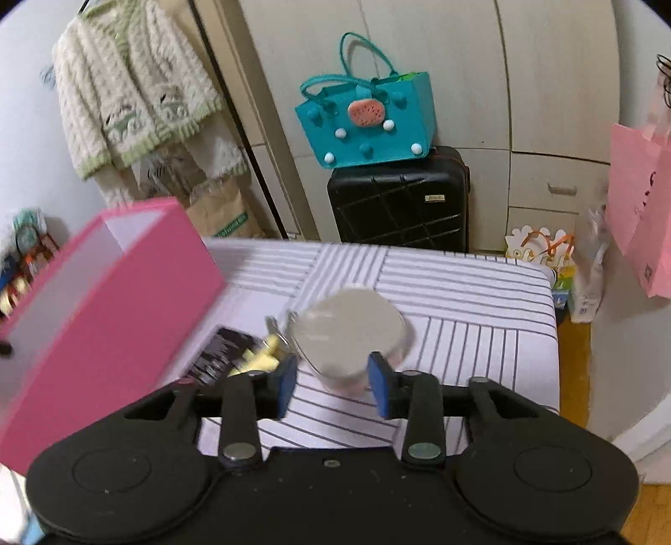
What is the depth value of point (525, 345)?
20 cm

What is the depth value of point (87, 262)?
34 cm

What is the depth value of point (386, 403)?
9 cm

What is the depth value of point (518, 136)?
68 cm

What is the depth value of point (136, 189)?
95 cm

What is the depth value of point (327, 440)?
19 cm

